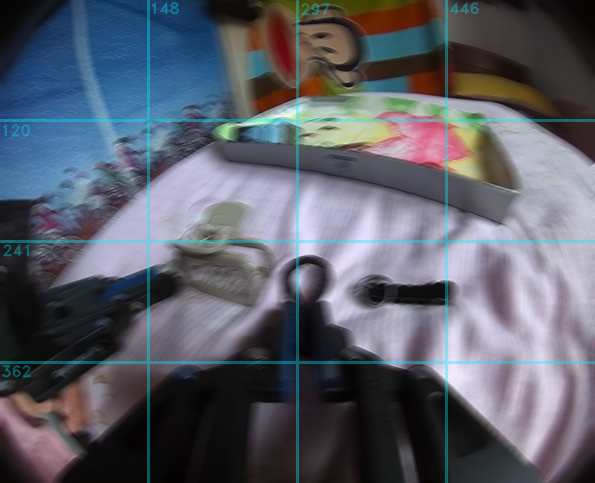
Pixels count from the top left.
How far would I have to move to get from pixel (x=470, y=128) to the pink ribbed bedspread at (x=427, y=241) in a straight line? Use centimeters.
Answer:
27.9
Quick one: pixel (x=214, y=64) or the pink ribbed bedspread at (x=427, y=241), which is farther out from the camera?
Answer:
pixel (x=214, y=64)
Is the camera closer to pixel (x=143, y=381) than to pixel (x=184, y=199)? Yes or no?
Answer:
Yes.
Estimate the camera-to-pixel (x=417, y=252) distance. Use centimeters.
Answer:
14.2
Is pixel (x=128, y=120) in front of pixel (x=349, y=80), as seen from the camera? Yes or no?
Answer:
Yes.
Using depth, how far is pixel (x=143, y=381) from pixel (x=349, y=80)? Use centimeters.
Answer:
154.2
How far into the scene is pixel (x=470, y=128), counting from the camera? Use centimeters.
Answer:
24.6
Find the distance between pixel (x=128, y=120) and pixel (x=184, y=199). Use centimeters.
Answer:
74.7
